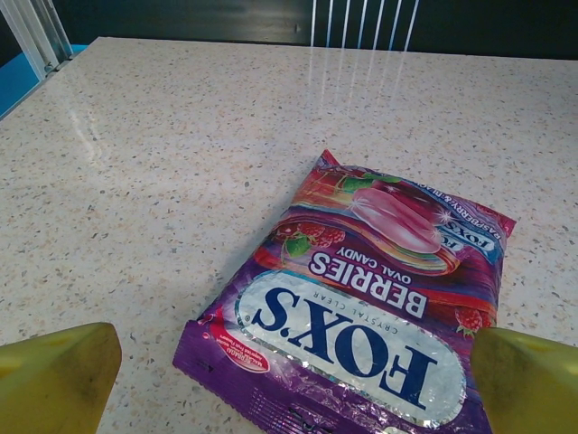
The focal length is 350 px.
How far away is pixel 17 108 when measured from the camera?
1.032 ft

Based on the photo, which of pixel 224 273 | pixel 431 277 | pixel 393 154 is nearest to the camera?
pixel 431 277

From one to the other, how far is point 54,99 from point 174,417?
316 millimetres

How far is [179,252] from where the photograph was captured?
208mm

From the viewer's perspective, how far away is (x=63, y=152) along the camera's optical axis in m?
0.272

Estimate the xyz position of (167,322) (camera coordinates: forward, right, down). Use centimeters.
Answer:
(17.8, -6.2, 5.4)

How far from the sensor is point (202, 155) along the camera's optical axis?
0.271 metres

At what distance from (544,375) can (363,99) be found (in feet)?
0.988

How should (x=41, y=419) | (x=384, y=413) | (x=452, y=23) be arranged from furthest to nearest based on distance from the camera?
1. (x=452, y=23)
2. (x=384, y=413)
3. (x=41, y=419)

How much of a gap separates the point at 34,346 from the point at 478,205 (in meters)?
0.214

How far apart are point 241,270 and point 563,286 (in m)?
0.179

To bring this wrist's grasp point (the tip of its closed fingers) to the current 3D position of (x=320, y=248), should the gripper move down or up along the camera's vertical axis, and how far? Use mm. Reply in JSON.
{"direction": "up", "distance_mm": 19}

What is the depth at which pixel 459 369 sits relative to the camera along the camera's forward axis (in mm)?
139

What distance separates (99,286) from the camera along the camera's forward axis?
19.1cm

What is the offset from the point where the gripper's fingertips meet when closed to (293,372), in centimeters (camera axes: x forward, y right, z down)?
(4.9, 0.0, 2.9)

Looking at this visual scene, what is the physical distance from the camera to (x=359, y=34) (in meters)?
0.408

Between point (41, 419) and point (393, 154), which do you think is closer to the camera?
point (41, 419)

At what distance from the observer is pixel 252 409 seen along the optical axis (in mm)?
146

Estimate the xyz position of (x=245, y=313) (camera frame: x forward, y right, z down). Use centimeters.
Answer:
(15.3, -1.9, 4.2)

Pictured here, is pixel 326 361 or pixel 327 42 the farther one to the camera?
pixel 327 42

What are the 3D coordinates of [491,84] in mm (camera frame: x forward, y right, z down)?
(358, 209, -136)

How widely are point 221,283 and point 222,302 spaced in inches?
1.38

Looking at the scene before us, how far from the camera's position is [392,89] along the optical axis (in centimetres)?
34.6

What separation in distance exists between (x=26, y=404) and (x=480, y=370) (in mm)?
101

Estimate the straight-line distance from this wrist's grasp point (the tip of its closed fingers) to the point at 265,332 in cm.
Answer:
5.7

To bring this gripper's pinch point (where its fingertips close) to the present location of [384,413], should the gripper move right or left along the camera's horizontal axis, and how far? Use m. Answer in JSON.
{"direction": "right", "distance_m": 0.035}

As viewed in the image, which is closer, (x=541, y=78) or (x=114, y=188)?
(x=114, y=188)
